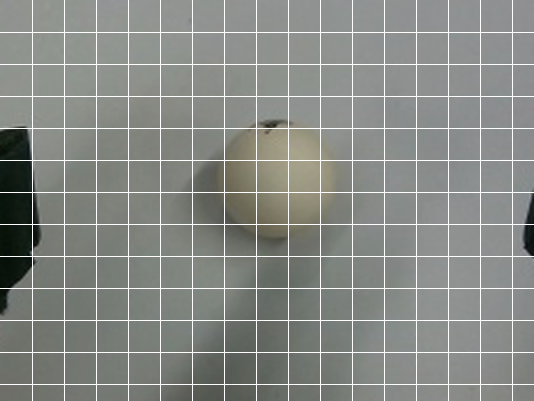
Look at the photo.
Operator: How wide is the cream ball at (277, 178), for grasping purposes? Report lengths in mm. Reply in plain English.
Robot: Probably around 40 mm.
